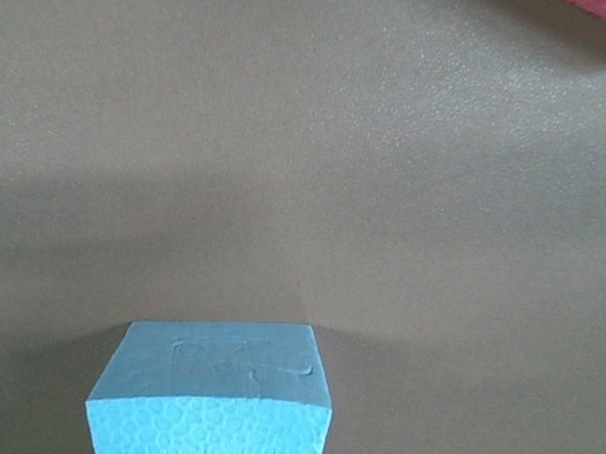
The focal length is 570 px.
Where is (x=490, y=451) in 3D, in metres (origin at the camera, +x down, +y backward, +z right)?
(0.080, -0.203, 0.067)

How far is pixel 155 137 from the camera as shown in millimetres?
178

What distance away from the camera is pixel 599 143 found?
0.192 m

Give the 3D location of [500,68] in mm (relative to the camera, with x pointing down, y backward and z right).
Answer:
(-48, -186, 60)

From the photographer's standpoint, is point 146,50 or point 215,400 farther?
point 146,50

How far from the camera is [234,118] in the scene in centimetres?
17.9

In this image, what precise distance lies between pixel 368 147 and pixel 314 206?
0.082 feet

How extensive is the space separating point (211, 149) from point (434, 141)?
0.070 m

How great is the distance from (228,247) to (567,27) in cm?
12.4

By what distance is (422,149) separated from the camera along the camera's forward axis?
0.187 m

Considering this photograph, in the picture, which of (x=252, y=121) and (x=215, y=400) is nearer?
(x=215, y=400)

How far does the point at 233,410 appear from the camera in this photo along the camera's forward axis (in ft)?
0.427

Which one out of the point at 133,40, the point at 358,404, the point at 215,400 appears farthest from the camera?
the point at 358,404

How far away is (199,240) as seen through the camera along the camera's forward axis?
182 millimetres

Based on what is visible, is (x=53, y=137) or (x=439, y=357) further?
(x=439, y=357)

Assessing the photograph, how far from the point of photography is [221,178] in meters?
0.181

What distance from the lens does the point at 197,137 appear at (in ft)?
0.587

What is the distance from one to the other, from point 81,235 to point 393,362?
0.369 feet

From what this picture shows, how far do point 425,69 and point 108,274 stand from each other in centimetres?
11.9

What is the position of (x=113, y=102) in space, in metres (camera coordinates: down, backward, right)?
(-0.039, -0.175, -0.059)

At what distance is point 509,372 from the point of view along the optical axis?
0.199 metres

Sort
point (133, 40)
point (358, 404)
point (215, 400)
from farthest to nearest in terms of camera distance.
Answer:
point (358, 404), point (133, 40), point (215, 400)

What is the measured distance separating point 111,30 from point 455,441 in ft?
0.586
